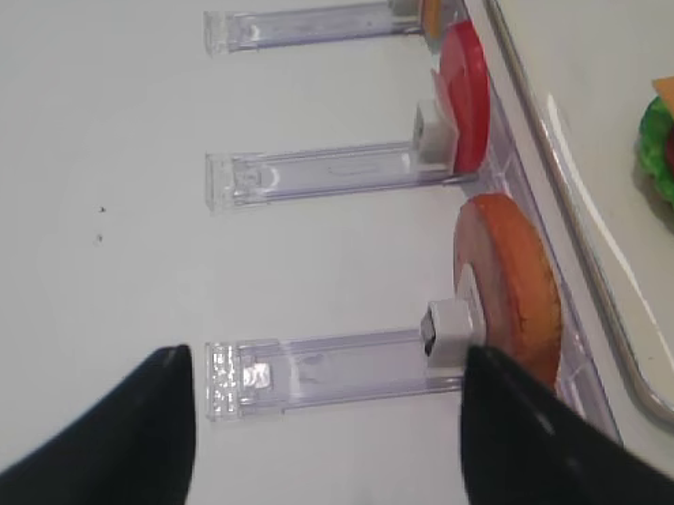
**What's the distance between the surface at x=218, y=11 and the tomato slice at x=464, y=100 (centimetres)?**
22.8 centimetres

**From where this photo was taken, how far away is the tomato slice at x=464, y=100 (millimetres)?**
349 millimetres

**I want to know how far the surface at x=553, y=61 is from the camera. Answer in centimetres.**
44.8 centimetres

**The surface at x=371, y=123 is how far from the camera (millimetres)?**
422 millimetres

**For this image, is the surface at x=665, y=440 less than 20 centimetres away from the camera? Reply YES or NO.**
NO

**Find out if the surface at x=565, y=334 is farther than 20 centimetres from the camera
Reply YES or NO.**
YES

